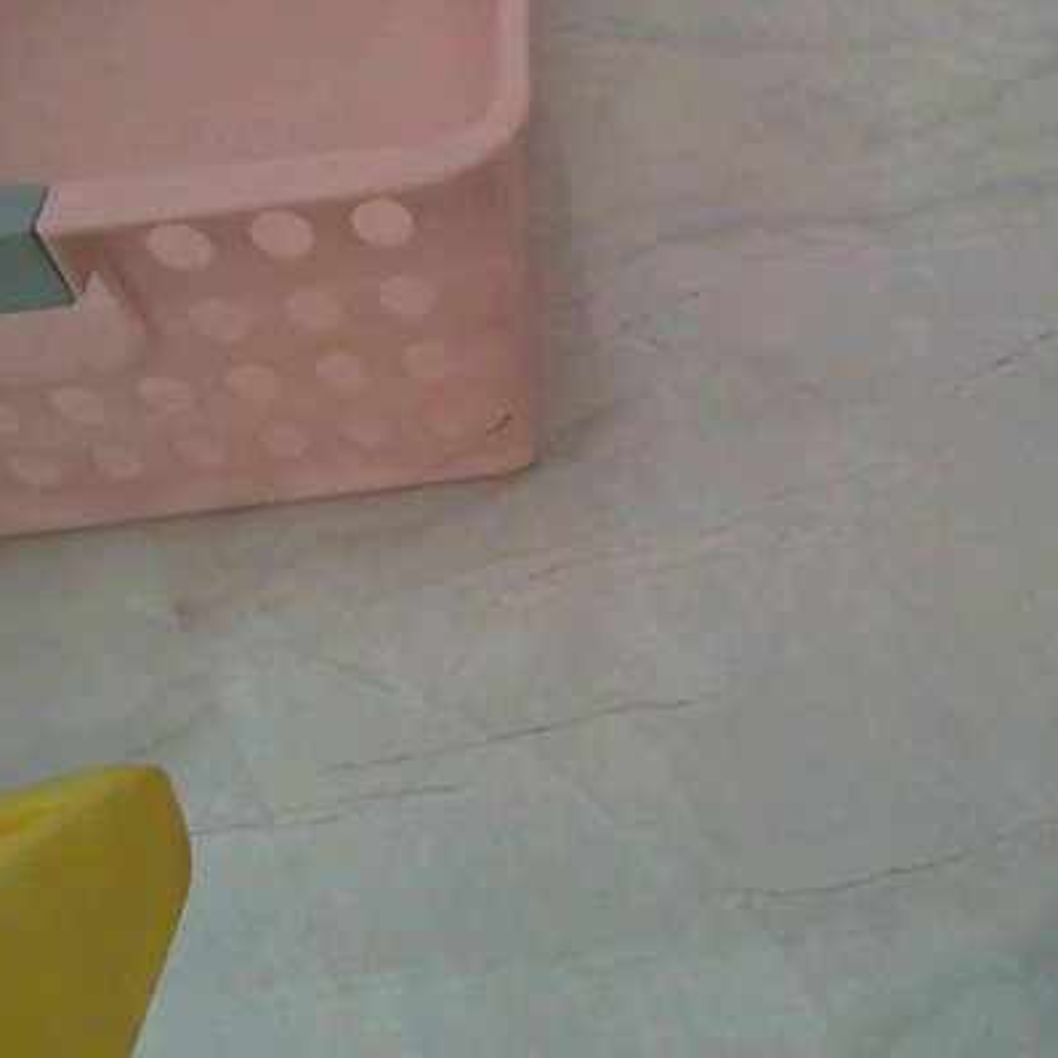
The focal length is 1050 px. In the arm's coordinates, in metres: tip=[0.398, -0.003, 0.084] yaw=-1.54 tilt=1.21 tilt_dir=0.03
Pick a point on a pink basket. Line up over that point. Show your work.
Pink basket: pixel (301, 354)
Spot straight below the gripper: (711, 1025)
Error right in the image: about -0.063 m
Error up in the image: about 0.086 m
Image right, in the arm's axes = (cos(yaw), sin(yaw)) = (cos(-1.54), sin(-1.54)) = (0.031, -1.000)
Image up, in the arm's axes = (-sin(yaw), cos(yaw)) = (1.000, 0.031)
Move = error right * image right + error up * image up = -0.063 * (0.031, -1.000) + 0.086 * (1.000, 0.031) = (0.084, 0.066) m
Target = tip + move = (0.398, -0.003) + (0.084, 0.066) = (0.482, 0.063) m
Length of the move = sqrt(0.084^2 + 0.066^2) = 0.107 m
Lined up to begin with (within 0.02 m)? 0.107 >= 0.02, so no
